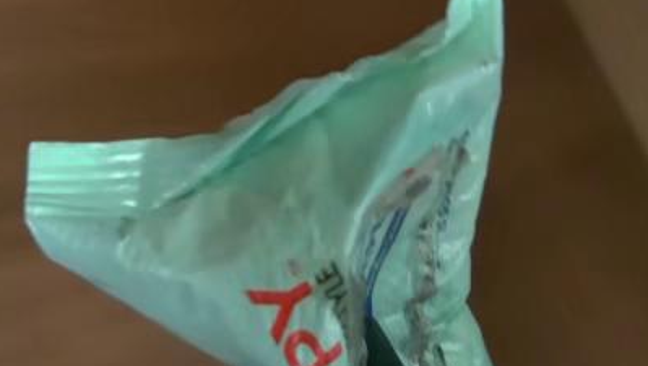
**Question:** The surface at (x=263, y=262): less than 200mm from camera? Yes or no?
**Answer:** Yes.

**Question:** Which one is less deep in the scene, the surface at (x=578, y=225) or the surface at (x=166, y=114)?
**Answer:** The surface at (x=166, y=114).

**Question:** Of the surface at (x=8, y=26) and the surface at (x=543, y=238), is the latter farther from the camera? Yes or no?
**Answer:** Yes.

